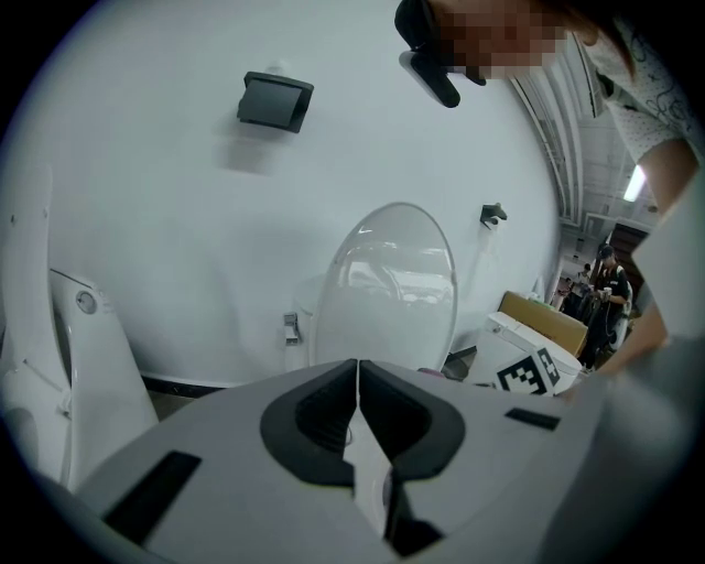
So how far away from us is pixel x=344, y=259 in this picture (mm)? About 247 mm from the camera.
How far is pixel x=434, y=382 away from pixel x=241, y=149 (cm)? Estimated: 59.0 cm.
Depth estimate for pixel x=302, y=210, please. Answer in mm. 446 mm from the camera.
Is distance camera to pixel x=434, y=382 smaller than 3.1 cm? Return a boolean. false
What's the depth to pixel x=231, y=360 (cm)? 49.6 cm.
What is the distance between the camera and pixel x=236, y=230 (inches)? 15.5 in from the camera.
